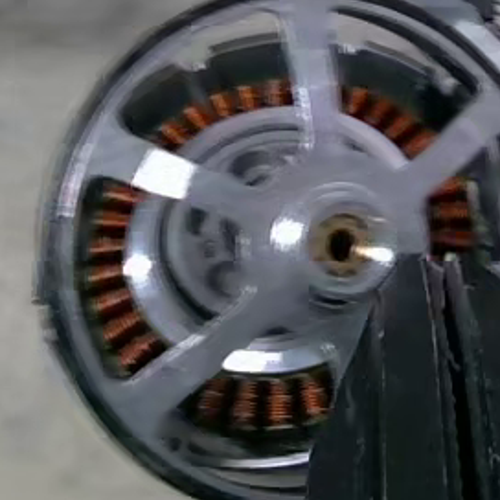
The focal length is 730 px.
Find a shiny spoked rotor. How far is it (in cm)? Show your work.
Location: (304, 135)
Edge pixels: (77, 387), (491, 69)
Span in the image = √((491 - 77)² + (387 - 69)²) = 522 px
True span ≈ 7.8 cm
Distance from the camera = focal length × true span / span in the image = 730 × 7.8 / 522 = 10.9 cm
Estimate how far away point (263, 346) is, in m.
0.10
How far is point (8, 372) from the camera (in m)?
0.14
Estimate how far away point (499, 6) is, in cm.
17.3
